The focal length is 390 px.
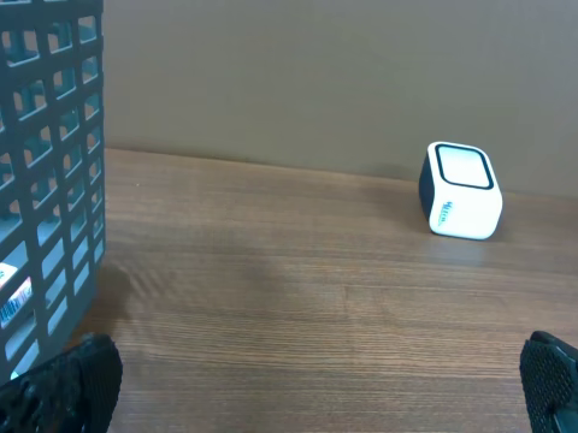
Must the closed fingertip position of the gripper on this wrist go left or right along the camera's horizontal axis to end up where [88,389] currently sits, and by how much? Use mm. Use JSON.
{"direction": "left", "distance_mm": 49}

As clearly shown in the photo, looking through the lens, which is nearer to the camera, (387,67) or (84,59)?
(84,59)

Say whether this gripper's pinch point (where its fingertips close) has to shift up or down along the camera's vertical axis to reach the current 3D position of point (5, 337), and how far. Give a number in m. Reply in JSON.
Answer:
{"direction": "down", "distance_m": 0.027}

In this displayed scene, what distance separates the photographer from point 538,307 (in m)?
0.386

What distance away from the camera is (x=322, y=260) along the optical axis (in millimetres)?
426

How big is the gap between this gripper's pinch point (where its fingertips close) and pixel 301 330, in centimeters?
25.1

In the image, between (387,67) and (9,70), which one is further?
(387,67)

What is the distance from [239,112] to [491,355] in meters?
0.459

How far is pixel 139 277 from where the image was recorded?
380 mm

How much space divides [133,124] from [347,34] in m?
0.342

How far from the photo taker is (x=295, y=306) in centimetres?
36.2

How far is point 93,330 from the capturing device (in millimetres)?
320

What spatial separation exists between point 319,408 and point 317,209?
11.29 inches

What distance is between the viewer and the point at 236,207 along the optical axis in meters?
0.508

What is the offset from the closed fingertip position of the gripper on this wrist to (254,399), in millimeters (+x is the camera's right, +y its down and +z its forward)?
(-31, 95, 182)

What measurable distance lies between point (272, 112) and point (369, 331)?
371 mm

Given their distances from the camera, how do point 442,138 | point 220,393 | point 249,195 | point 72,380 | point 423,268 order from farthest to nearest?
point 442,138
point 249,195
point 423,268
point 220,393
point 72,380

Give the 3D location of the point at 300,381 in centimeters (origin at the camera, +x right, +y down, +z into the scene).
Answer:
(0.9, 12.4, 29.3)

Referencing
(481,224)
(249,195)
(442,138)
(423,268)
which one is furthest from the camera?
(442,138)

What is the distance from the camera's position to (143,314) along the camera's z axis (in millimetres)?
339

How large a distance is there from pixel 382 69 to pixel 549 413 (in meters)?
0.539

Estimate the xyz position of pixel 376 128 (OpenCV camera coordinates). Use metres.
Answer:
(0.136, -0.137, 0.596)

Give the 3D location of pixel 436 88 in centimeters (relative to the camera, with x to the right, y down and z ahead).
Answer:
(21.8, -18.9, 55.8)

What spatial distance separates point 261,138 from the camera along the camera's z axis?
61.4 cm

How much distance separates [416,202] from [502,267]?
164 mm

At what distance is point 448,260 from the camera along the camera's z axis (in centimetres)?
44.6

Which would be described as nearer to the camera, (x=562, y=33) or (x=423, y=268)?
(x=423, y=268)
